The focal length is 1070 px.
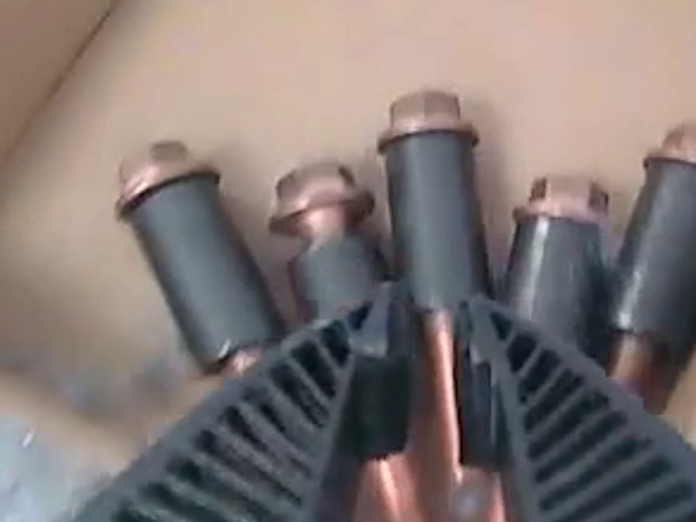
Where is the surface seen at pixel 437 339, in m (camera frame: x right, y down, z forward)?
(0.016, 0.014, 0.194)

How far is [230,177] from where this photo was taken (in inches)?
8.97

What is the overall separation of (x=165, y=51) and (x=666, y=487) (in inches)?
6.74

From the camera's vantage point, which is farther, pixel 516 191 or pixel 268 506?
pixel 516 191

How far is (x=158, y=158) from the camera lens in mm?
213

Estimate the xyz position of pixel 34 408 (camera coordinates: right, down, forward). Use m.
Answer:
(-0.049, 0.023, 0.186)

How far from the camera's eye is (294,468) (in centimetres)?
10.4

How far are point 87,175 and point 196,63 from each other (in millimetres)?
32

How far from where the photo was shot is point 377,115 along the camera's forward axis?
0.750ft

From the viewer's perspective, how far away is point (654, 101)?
0.222 metres

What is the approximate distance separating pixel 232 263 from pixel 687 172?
0.087m

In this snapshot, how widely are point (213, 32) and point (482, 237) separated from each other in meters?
0.078

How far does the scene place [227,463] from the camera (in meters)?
0.104

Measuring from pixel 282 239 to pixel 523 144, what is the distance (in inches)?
2.10

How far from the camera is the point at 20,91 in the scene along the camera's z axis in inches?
8.68

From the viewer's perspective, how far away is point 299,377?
11.7cm

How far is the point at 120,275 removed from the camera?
0.223m

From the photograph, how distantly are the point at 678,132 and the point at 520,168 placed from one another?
3.5cm

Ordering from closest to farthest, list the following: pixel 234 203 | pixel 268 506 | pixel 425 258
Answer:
pixel 268 506, pixel 425 258, pixel 234 203

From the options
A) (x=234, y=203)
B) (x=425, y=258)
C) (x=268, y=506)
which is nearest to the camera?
(x=268, y=506)

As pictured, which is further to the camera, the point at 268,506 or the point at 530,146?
the point at 530,146

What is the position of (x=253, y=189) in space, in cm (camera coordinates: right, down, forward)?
(-1.9, -1.5, 22.6)

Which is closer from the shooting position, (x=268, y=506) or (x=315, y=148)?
(x=268, y=506)
